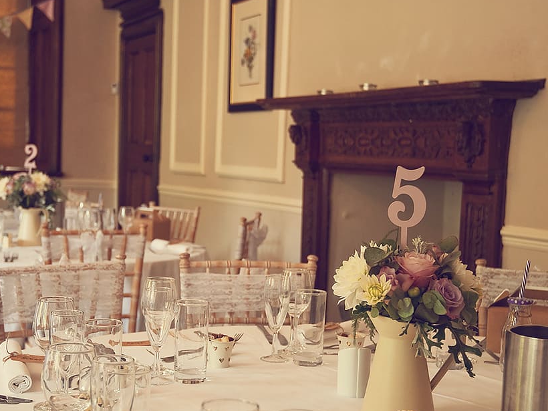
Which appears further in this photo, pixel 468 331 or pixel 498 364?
pixel 498 364

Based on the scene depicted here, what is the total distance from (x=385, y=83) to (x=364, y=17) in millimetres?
437

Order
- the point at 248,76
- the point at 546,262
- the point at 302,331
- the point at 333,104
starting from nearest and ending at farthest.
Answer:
1. the point at 302,331
2. the point at 546,262
3. the point at 333,104
4. the point at 248,76

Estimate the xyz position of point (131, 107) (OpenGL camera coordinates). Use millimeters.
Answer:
(-1333, 921, -7810)

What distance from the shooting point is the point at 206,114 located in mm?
6447

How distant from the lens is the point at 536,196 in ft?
11.8

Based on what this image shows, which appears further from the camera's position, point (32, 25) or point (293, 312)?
point (32, 25)

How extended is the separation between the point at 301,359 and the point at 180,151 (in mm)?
5110

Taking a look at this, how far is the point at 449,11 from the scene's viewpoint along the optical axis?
4.09 metres

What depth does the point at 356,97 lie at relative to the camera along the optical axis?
4380mm

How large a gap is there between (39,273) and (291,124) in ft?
10.4

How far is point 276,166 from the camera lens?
553 cm

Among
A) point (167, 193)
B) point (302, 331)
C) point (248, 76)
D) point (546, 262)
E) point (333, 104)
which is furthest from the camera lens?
point (167, 193)

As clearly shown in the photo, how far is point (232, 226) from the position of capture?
20.0 feet

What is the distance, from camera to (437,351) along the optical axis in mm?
2059

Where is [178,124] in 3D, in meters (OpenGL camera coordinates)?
(-0.79, 0.67, -6.90)

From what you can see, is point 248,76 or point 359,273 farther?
point 248,76

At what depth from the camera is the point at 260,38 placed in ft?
18.8

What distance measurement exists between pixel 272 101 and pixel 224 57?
130 centimetres

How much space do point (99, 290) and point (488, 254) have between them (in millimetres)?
1947

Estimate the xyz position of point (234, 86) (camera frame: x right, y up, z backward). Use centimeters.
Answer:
(-29, 86, -607)

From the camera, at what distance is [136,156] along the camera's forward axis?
7771 mm

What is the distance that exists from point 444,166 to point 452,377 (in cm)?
214
